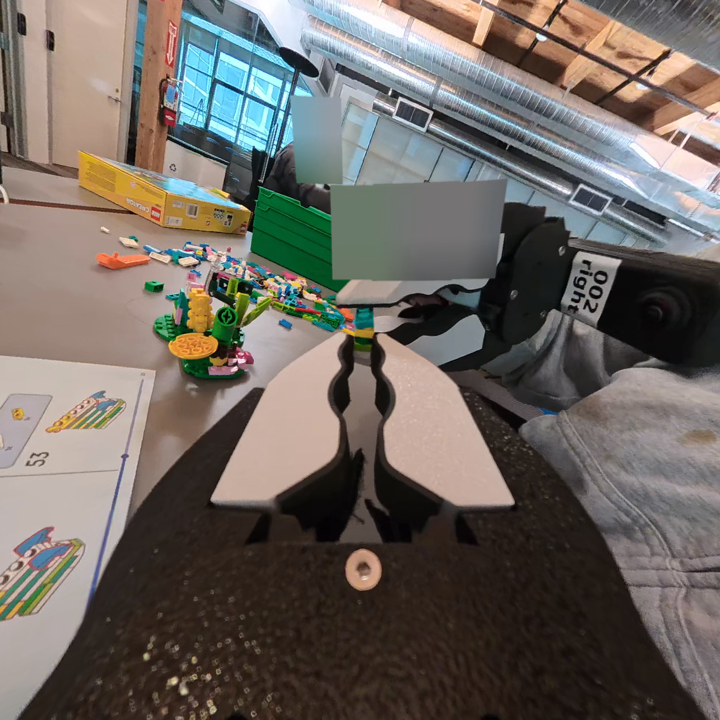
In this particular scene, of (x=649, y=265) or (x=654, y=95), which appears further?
(x=654, y=95)

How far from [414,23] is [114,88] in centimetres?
372.5

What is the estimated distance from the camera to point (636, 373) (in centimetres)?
21.1

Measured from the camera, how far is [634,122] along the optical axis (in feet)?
13.464

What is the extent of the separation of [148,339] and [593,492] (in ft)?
1.138

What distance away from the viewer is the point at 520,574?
49 mm

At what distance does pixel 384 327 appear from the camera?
0.619ft

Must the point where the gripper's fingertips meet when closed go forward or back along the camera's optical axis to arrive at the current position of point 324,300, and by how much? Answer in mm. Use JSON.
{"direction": "forward", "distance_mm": 419}

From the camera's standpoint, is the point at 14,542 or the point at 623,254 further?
the point at 623,254

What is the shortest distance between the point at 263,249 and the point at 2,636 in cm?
66.1

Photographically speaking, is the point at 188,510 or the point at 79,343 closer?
the point at 188,510

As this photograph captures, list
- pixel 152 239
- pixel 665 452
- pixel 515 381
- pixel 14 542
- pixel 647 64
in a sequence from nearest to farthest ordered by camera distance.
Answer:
pixel 14 542
pixel 665 452
pixel 515 381
pixel 152 239
pixel 647 64

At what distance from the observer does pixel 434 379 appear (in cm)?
9.9

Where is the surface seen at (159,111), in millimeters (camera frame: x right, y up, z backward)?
(-1896, 2347, -2858)

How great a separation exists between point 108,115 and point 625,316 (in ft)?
18.674

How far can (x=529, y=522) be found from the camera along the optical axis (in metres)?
0.060

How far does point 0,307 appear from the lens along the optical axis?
221 mm

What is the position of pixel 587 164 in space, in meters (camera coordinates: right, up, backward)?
(3.289, 2.833, -4.376)

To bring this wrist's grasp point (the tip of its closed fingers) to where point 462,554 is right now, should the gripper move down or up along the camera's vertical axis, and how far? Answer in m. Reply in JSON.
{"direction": "down", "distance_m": 0.042}

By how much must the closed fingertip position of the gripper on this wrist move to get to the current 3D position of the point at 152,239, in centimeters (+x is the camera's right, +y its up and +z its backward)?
(-33.0, 18.2, -33.6)

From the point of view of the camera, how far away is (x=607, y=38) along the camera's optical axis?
9.751ft

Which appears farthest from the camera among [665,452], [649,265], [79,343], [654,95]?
[654,95]

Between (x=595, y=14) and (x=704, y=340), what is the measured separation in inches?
197.72

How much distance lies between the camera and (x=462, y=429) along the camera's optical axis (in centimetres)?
8.1

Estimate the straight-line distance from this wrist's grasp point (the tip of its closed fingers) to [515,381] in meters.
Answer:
0.292

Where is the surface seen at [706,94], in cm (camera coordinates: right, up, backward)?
(363.7, 278.3, -316.9)
